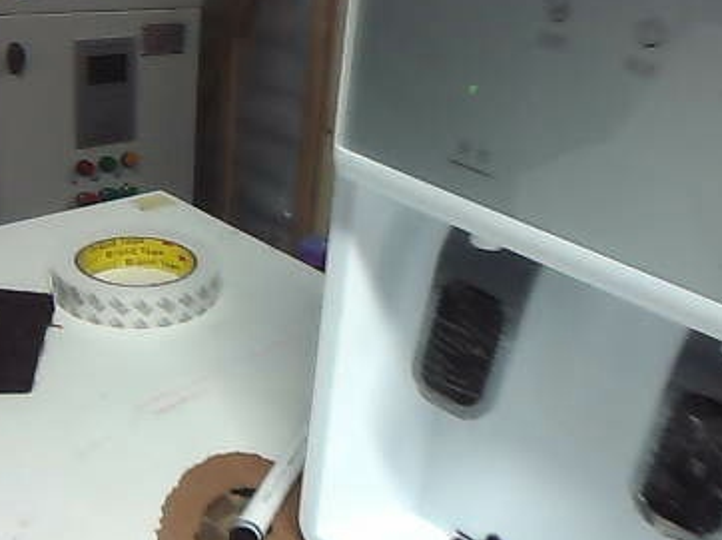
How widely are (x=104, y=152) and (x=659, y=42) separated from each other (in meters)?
1.71

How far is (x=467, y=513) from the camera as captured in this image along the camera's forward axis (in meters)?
0.44

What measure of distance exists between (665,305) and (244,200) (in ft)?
6.75

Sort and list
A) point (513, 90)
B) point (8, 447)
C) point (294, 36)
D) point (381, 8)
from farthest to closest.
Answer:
1. point (294, 36)
2. point (8, 447)
3. point (381, 8)
4. point (513, 90)

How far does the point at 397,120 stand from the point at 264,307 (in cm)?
38.2

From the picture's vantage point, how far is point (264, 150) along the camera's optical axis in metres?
2.19

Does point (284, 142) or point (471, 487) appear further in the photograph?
point (284, 142)

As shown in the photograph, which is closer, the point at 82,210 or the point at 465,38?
the point at 465,38

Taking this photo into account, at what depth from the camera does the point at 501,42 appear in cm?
29.2

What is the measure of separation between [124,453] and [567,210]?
329mm

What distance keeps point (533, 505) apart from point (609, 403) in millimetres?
81

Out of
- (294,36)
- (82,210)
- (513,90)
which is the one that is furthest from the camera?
(294,36)

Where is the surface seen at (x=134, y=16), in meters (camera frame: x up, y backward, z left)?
(0.474, -1.803, 0.421)

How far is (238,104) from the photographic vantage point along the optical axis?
7.222ft

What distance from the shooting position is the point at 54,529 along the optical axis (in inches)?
18.28

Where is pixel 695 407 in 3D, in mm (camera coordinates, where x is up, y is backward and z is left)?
(-47, -298, -114)

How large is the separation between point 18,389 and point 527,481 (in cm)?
31.7

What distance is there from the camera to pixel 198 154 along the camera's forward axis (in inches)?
87.82

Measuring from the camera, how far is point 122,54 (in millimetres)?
1813

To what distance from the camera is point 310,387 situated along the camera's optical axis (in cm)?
60.1

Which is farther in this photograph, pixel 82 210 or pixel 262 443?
pixel 82 210

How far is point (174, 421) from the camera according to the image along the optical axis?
1.817 feet

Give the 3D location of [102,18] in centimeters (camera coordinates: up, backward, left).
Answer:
(45.5, -175.2, 46.5)
